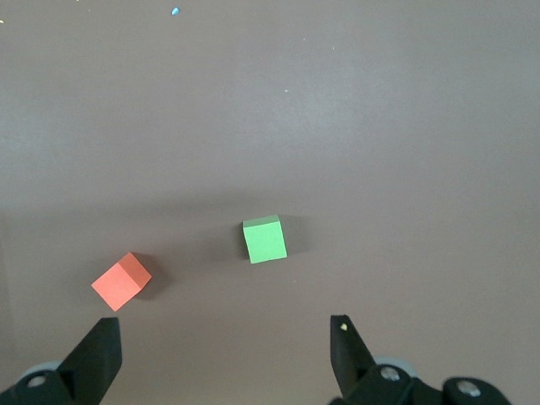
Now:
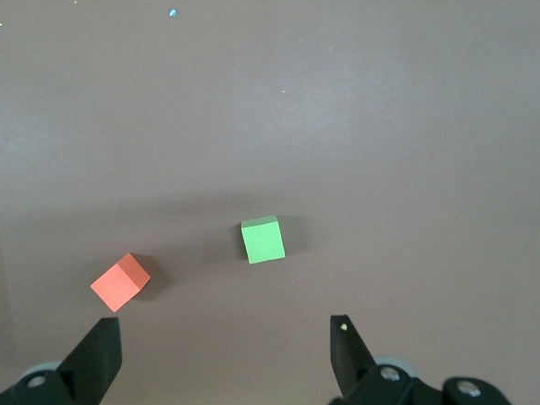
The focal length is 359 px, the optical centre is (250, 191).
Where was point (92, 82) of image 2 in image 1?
[93, 81]
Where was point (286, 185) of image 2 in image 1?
[288, 185]
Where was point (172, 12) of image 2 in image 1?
[174, 10]
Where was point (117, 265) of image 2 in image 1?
[118, 264]
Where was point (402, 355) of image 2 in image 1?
[403, 355]
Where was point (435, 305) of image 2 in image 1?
[437, 306]
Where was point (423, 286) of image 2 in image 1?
[424, 286]
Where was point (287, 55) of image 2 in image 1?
[289, 54]
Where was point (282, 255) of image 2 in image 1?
[284, 255]
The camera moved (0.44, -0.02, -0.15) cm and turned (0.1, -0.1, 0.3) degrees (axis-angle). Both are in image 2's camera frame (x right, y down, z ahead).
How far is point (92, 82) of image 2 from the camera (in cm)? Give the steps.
In image 1: (93, 81)
Lens distortion: small
Without the rotation = (93, 81) rotated by (-0.1, 0.1, -0.3) degrees = (93, 83)
Shift in x = 93 − 92 = 1 px, too small to triangulate
Estimated depth ≈ 59.8 cm
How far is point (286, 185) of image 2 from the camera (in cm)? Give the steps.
In image 1: (288, 185)
Lens distortion: small
Without the rotation = (288, 185) rotated by (-0.1, 0.1, -0.3) degrees = (289, 185)
Shift in x = 289 − 286 = 3 px, too small to triangulate
Estimated depth ≈ 61.3 cm
